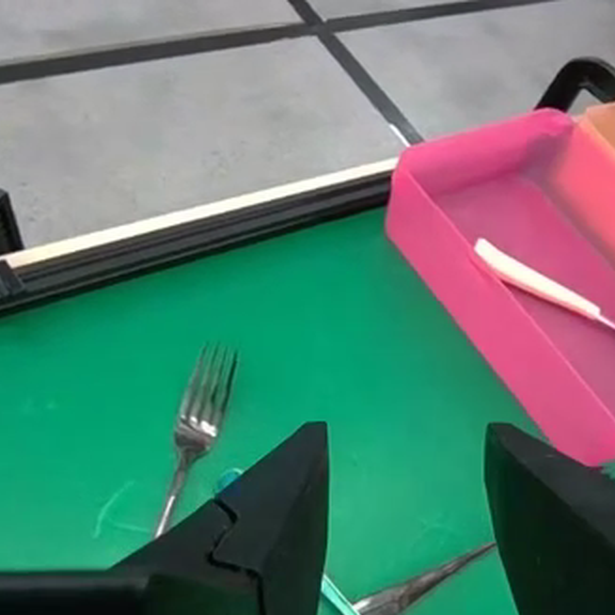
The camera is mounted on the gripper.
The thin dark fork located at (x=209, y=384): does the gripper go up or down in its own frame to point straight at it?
You'd move down.
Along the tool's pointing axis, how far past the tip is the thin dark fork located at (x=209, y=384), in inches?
That'd be 9.4 in.
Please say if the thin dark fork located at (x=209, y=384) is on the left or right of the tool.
The answer is left.
